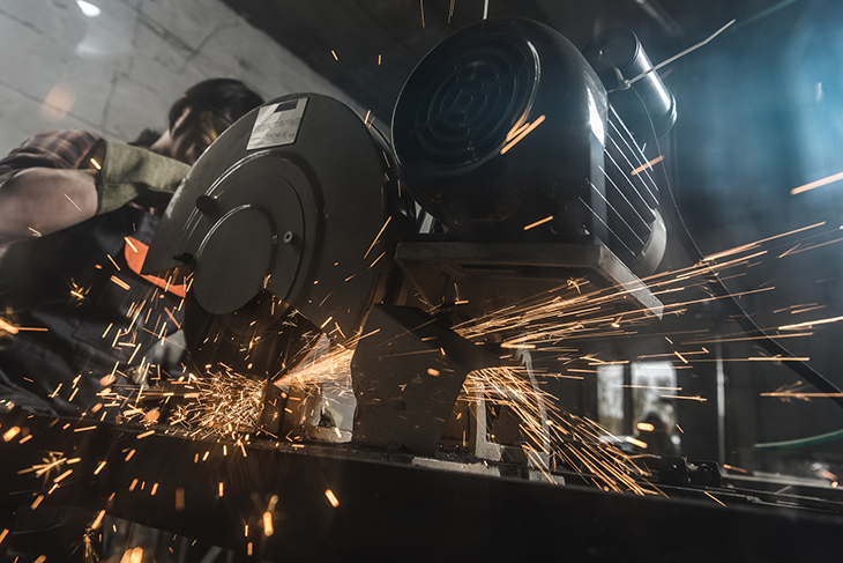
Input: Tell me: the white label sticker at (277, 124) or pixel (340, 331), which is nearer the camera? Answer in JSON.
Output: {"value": "pixel (340, 331)"}
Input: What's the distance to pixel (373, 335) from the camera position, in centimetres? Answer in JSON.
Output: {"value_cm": 55.7}
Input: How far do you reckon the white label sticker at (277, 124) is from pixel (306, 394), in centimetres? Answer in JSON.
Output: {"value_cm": 35.4}
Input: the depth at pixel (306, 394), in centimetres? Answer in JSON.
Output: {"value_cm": 67.2}
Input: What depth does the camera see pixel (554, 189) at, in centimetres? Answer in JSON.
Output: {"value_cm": 50.9}
